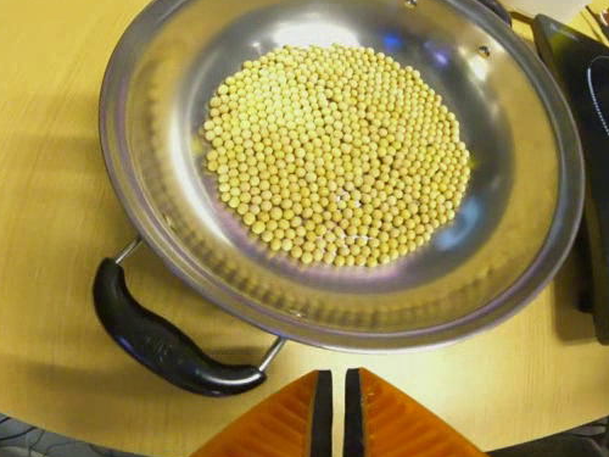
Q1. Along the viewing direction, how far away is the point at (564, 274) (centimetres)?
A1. From the viewpoint of this photo, the point at (564, 274) is 26.1 cm away.

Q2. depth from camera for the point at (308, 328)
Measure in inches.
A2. From where the picture was taken, the point at (308, 328) is about 5.6 in away.

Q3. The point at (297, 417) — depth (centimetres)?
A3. In camera coordinates, the point at (297, 417) has a depth of 11.1 cm.

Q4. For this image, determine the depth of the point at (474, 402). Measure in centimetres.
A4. The camera sees the point at (474, 402) at a depth of 21.8 cm.

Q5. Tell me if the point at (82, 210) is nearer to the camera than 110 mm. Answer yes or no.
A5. no

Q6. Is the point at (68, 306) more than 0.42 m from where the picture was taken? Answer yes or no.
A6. no

